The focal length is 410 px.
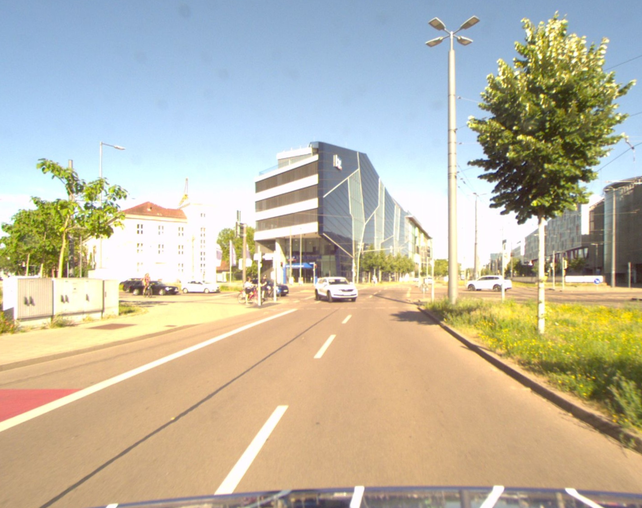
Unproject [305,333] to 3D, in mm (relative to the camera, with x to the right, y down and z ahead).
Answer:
(-409, 2378, 12232)

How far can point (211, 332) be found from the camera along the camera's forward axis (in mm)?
13343

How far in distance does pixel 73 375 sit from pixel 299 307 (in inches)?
647

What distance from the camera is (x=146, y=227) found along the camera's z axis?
79961 mm

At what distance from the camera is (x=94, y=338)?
446 inches

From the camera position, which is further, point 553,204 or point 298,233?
point 298,233

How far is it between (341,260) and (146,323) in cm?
5657

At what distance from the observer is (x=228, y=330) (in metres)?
13.5

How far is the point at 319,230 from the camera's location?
64350mm

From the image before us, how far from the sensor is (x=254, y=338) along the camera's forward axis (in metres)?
11.6

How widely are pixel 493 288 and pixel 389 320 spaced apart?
1121 inches

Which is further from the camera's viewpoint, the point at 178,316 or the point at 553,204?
the point at 178,316

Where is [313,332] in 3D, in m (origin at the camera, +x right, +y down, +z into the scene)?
(-0.16, 2.36, 12.24)

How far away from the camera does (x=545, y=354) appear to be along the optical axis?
6954mm

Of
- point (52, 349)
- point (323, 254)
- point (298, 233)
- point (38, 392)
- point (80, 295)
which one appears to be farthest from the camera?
point (323, 254)

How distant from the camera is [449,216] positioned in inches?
694

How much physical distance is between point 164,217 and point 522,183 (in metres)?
80.7

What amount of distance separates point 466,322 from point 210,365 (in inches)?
264

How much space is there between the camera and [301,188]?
2702 inches

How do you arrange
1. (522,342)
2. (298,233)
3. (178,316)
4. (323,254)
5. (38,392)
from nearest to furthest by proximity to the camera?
(38,392) < (522,342) < (178,316) < (298,233) < (323,254)

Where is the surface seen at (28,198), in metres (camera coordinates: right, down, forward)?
(-15.58, -2.90, 24.11)

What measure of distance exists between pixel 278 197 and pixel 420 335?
213 feet

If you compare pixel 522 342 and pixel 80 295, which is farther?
pixel 80 295
